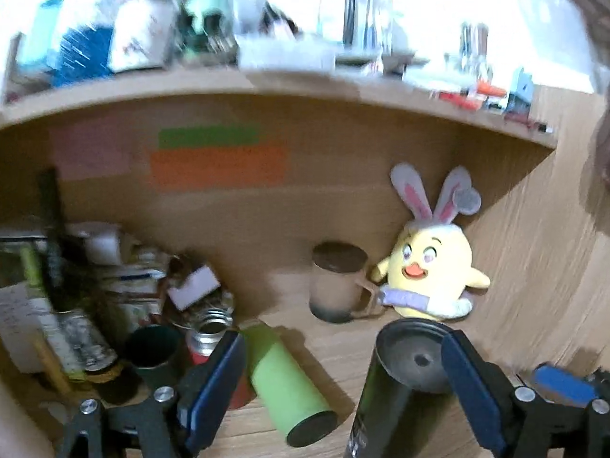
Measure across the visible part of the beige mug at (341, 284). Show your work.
Physical size ≈ 13.6 cm
Edges: (332, 241), (349, 320)
Size in the image = sqrt((349 - 332)^2 + (320 - 241)^2) = 81 px
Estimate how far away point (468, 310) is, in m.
0.45
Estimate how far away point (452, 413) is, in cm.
34.2
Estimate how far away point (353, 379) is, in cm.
38.8
